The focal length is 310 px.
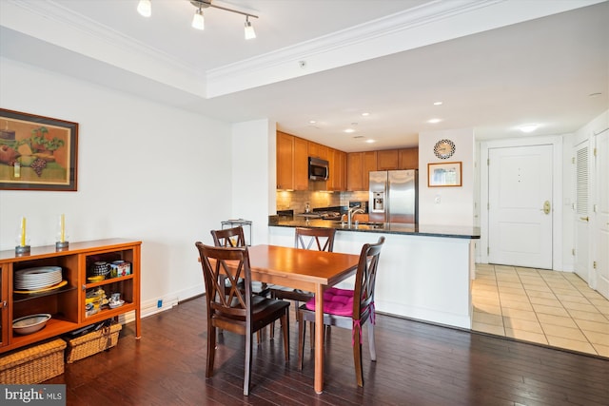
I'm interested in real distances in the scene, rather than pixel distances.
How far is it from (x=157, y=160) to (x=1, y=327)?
190cm

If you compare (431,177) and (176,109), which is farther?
(431,177)

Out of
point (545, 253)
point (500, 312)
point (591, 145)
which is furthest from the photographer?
point (545, 253)

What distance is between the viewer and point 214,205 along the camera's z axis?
406 centimetres

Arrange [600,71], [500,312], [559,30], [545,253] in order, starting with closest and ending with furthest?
[559,30], [600,71], [500,312], [545,253]

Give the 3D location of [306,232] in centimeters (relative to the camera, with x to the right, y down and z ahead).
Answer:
(2, 30, 308)

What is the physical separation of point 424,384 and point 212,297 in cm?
155

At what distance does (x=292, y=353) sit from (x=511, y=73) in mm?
2879

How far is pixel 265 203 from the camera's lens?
4.04 metres

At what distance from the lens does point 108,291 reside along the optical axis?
9.09 feet

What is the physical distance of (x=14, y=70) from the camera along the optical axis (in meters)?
2.32

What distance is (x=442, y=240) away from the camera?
303 centimetres

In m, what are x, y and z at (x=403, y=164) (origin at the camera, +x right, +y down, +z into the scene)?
(1.98, -0.78, 6.07)

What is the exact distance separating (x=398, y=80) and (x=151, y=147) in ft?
8.45

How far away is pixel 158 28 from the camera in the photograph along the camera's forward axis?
7.53ft

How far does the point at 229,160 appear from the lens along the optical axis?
4277mm

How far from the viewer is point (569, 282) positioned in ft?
14.6

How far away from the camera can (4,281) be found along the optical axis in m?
1.94

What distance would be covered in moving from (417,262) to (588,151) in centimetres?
330

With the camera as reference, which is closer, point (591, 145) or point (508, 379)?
point (508, 379)

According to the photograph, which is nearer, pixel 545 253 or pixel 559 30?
pixel 559 30

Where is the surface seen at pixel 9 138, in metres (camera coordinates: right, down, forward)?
(-2.21, -0.49, 2.29)

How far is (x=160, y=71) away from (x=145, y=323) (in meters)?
2.41
